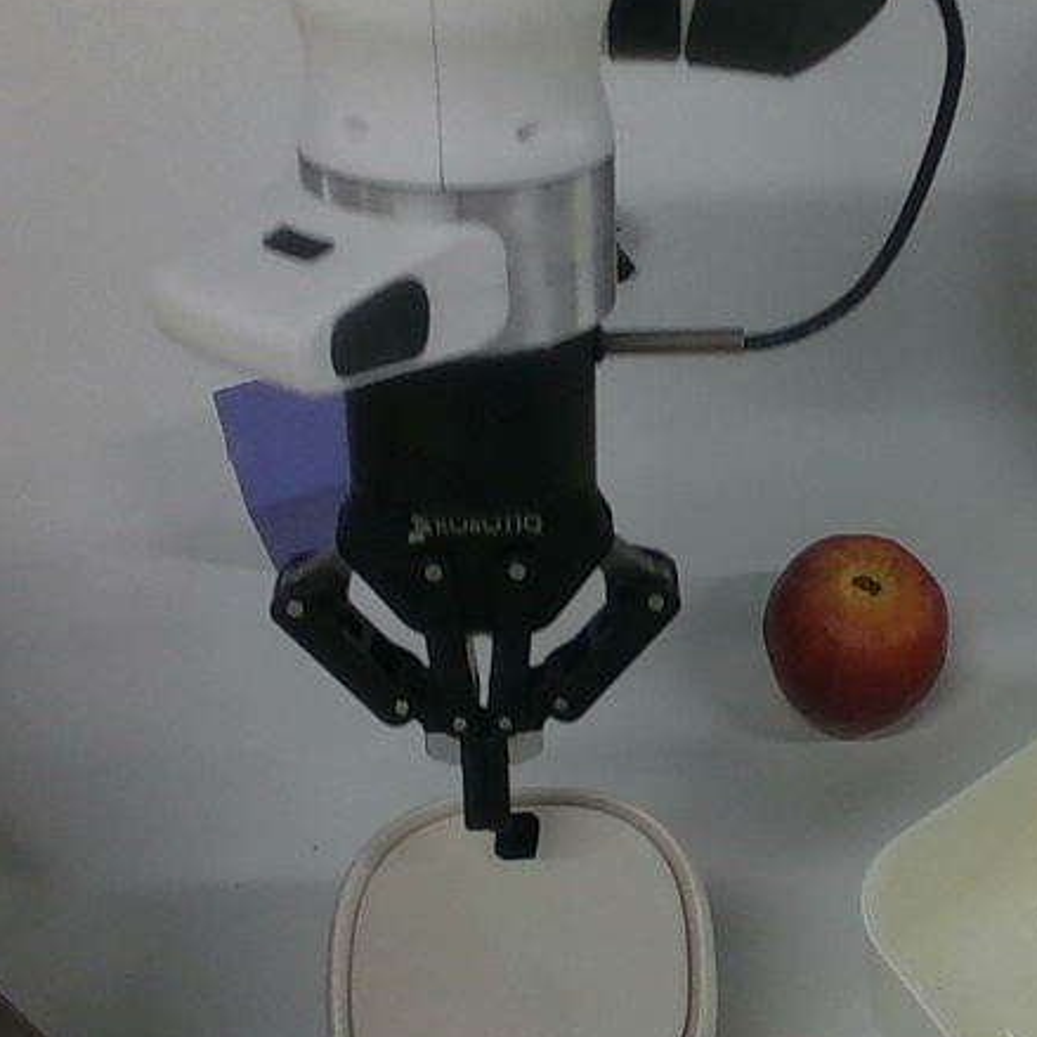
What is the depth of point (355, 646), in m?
0.66
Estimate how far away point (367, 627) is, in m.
0.67
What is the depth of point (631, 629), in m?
0.66
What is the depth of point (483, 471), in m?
0.60
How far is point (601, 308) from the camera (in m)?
0.60
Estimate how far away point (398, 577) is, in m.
0.65
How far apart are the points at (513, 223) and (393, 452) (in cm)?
8.1
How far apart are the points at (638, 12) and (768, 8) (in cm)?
3.9
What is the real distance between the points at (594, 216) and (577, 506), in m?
0.10
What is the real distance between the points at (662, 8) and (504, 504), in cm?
15.4
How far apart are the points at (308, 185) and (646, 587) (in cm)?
16.1
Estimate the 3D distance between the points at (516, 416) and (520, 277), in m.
0.04
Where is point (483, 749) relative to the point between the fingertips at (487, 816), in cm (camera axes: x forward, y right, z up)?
-1.5, 0.1, 2.3
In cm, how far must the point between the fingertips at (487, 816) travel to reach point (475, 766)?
3.0
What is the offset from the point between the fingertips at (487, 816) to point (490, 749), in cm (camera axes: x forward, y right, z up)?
-2.6, 0.4, 2.3
